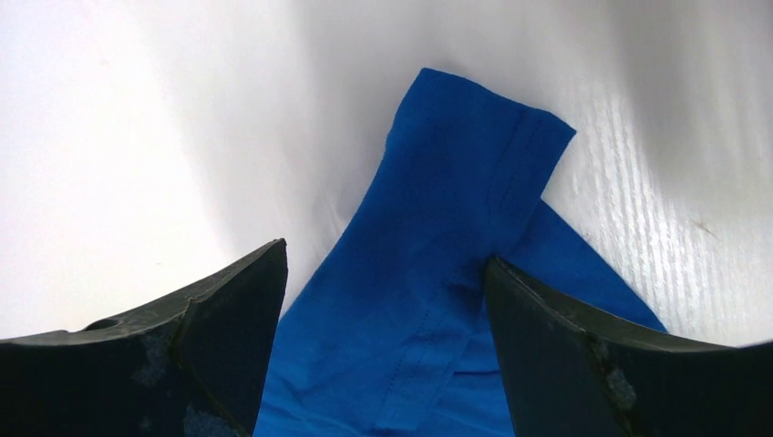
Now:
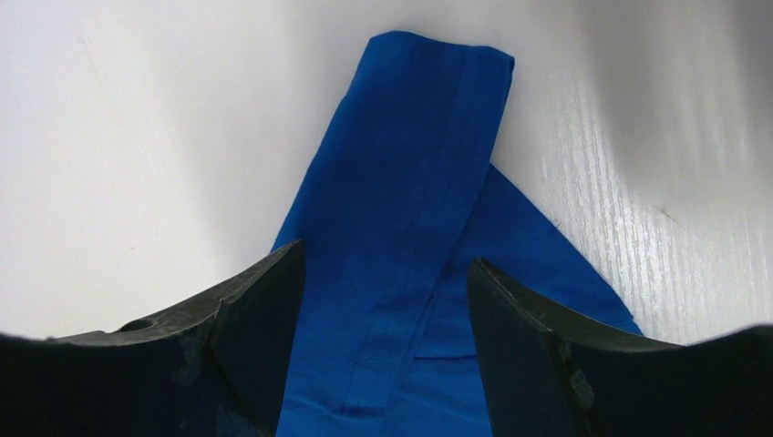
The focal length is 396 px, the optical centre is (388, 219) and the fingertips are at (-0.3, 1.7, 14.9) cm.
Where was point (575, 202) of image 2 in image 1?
[607, 217]
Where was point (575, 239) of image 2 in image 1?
[607, 255]
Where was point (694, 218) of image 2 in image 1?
[735, 232]
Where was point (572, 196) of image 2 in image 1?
[604, 211]
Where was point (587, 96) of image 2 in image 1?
[621, 108]
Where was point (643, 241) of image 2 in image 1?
[679, 256]
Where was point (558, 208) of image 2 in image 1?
[589, 224]
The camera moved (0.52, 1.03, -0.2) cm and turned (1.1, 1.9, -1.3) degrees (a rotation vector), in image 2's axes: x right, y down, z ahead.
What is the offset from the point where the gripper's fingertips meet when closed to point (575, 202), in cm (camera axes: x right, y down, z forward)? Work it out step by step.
Match in image 1: (607, 217)
Lens distortion: small
With the camera's turn undone = (607, 217) rotated by (-1.1, -1.9, 1.3) degrees = (590, 229)
Parallax in y = 229 - 202 = 27 px
Pixels from centre = 229 - 219 = 10 px
Depth = (focal length * move down - pixels from centre * move ahead) / parallax = (396 * 1.03 - 10 * (-0.2)) / 27 = (407.88 - (-2)) / 27 = 409.88 / 27 = 15.2 cm
Right of the camera = (x - centre x) * depth / focal length = (575 - 388) * 15.2 / 396 = 7.2 cm
Down from the camera = (y - centre y) * depth / focal length = (202 - 219) * 15.2 / 396 = -0.7 cm
From the fingertips = (right, down, depth) - fingertips = (7.2, -0.7, 15.2) - (-0.3, 1.7, 14.9) = (7.5, -2.4, 0.3) cm
Would the fingertips close on that exact spot? no
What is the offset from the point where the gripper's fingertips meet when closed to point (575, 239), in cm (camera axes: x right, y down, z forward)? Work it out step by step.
Match in image 1: (607, 255)
Lens distortion: small
With the camera's turn undone = (607, 255) rotated by (-1.1, -1.9, 1.3) degrees = (590, 267)
Parallax in y = 267 - 239 = 28 px
Pixels from centre = 267 - 219 = 48 px
Depth = (focal length * move down - pixels from centre * move ahead) / parallax = (396 * 1.03 - 48 * (-0.2)) / 28 = (407.88 - (-9.6)) / 28 = 417.48 / 28 = 14.9 cm
Right of the camera = (x - centre x) * depth / focal length = (575 - 388) * 14.9 / 396 = 7.0 cm
Down from the camera = (y - centre y) * depth / focal length = (239 - 219) * 14.9 / 396 = 0.8 cm
From the fingertips = (right, down, depth) - fingertips = (7.0, 0.8, 14.9) - (-0.3, 1.7, 14.9) = (7.3, -0.9, 0.0) cm
Would the fingertips close on that exact spot? no
